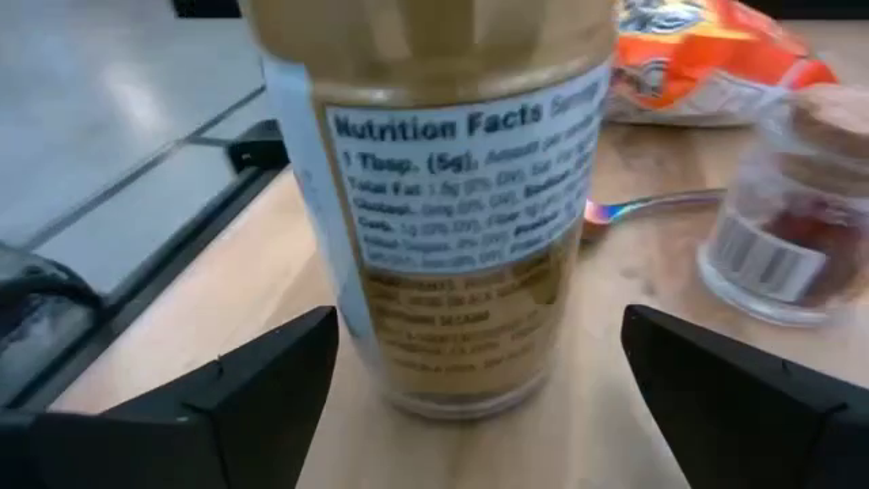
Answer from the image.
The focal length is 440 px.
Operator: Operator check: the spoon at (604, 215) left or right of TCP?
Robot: right
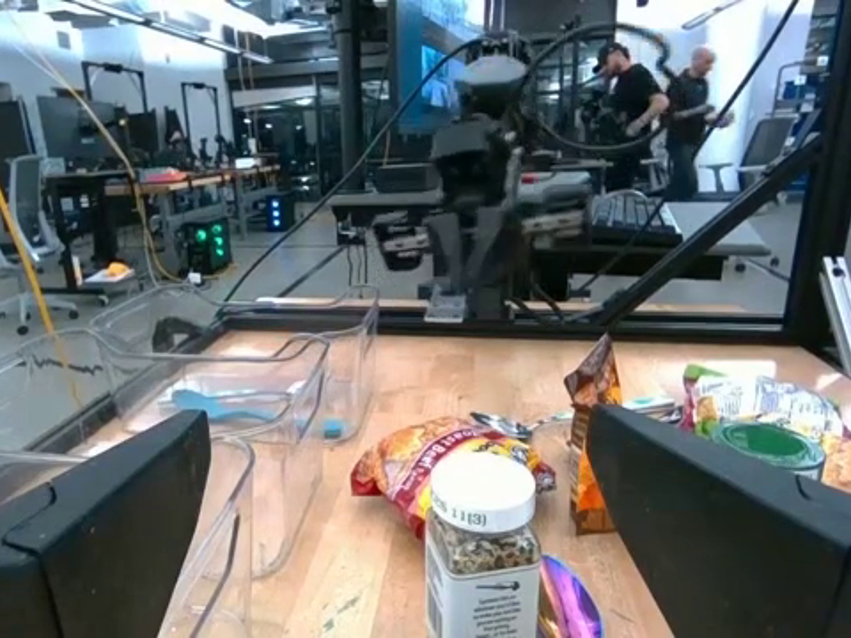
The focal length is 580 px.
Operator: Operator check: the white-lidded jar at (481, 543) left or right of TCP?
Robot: right
